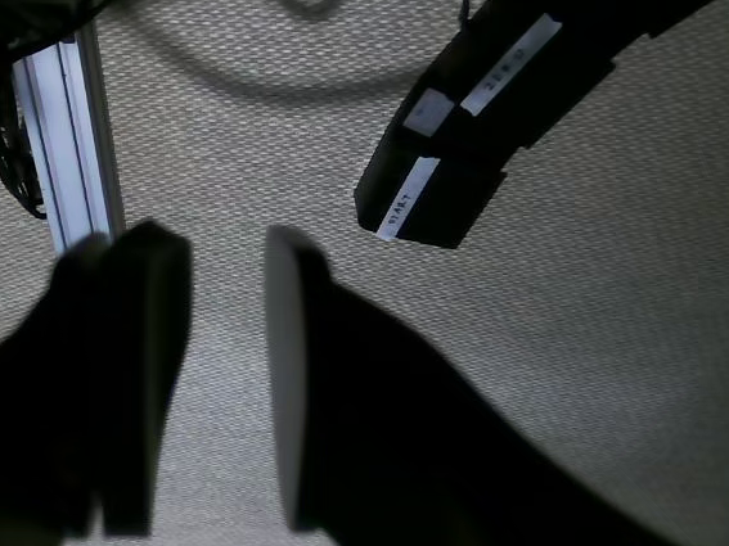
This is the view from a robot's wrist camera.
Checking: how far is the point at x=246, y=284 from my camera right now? 82.3 cm.
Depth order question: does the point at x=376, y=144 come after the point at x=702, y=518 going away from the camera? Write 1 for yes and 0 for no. 0
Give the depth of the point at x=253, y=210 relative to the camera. 76.9 cm.
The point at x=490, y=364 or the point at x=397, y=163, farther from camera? The point at x=490, y=364.
